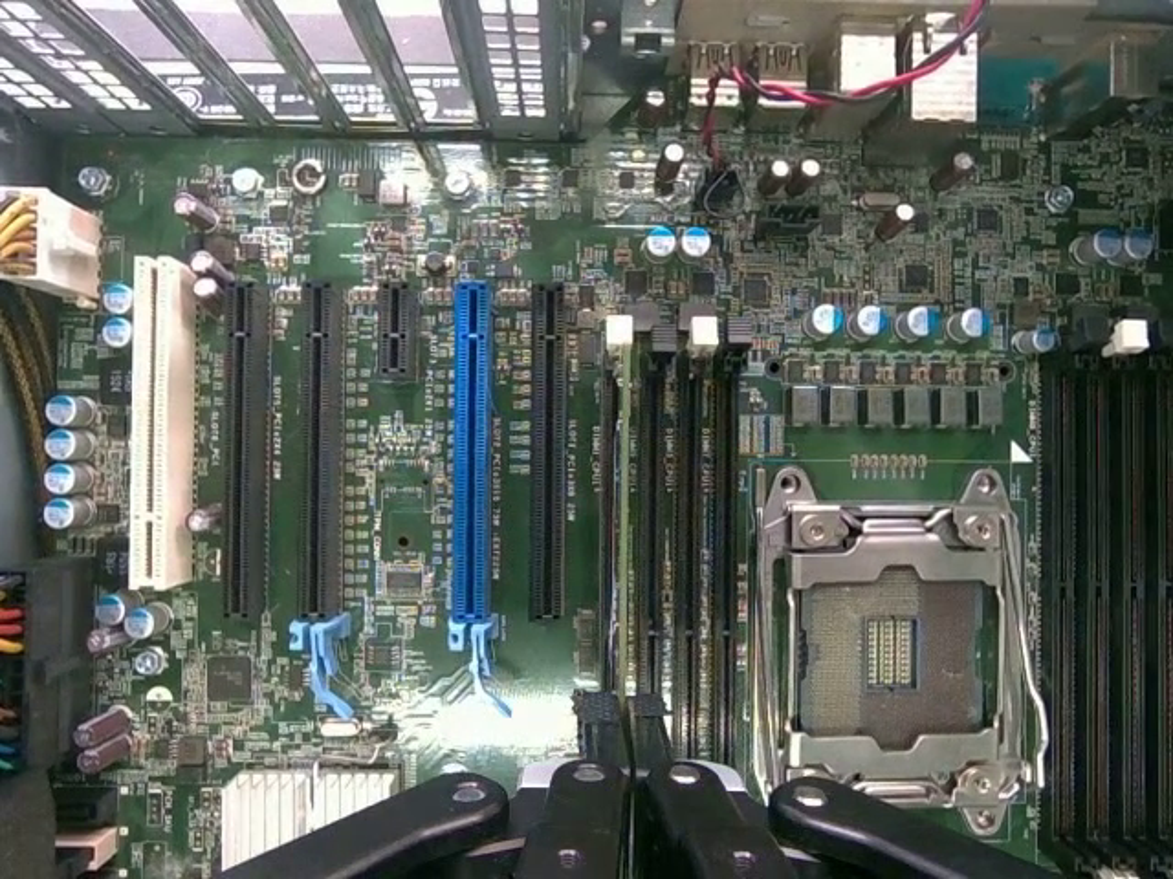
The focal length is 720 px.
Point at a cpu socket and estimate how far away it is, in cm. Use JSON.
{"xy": [902, 694], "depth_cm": 20.0}
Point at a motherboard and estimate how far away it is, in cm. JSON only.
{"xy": [510, 431], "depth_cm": 20.1}
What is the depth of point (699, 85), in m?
0.189
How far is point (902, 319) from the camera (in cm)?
20.0
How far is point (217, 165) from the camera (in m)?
0.200
